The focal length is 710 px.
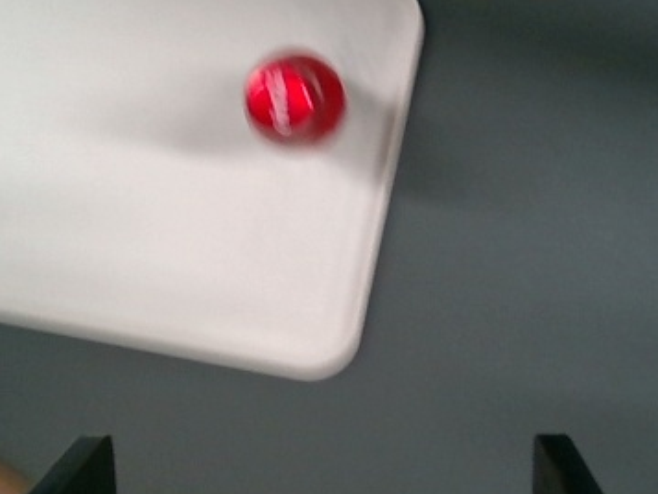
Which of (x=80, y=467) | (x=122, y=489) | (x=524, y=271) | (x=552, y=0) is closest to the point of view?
(x=80, y=467)

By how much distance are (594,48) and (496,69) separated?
66 mm

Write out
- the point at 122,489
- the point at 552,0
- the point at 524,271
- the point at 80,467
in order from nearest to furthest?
the point at 80,467 < the point at 552,0 < the point at 524,271 < the point at 122,489

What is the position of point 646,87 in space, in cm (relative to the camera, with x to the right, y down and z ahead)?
(21.1, -10.6, 45.7)

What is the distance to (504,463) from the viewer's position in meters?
0.506

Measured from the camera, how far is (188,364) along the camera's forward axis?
19.46 inches

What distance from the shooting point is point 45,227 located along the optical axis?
1.567 ft

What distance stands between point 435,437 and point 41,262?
29.4 cm

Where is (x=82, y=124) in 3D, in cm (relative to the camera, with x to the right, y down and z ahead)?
(-16.0, -8.0, 46.5)

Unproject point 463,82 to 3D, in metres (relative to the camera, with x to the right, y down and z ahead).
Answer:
(0.088, -0.108, 0.457)

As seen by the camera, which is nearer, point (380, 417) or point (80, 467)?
point (80, 467)

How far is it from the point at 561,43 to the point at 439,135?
10.0 cm

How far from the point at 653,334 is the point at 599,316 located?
41 mm

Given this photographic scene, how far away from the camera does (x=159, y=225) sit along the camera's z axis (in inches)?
18.76

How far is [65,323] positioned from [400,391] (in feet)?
0.763

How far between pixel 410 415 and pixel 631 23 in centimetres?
30.4

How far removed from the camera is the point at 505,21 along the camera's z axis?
0.450 m

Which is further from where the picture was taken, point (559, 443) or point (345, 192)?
point (345, 192)

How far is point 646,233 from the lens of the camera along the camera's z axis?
474 millimetres

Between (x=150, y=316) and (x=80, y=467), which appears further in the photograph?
(x=150, y=316)

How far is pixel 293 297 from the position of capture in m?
0.484

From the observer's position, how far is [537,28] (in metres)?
0.450

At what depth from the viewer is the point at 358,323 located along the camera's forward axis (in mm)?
486
